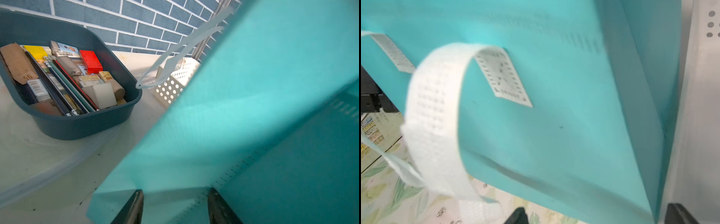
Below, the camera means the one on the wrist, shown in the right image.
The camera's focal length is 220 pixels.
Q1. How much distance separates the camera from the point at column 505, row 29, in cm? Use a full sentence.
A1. From the lens, the point at column 505, row 29 is about 8.3 centimeters away.

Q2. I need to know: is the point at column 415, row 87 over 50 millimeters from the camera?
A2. yes

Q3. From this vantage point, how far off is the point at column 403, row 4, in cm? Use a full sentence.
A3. The point at column 403, row 4 lies at roughly 11.2 centimeters from the camera.

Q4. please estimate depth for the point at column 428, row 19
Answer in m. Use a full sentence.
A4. In this image, the depth of the point at column 428, row 19 is roughly 0.109 meters.

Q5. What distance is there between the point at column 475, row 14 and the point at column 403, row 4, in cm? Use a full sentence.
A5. From the point at column 475, row 14 to the point at column 403, row 4 it is 4.5 centimeters.

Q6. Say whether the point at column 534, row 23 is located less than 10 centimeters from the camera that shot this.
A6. yes

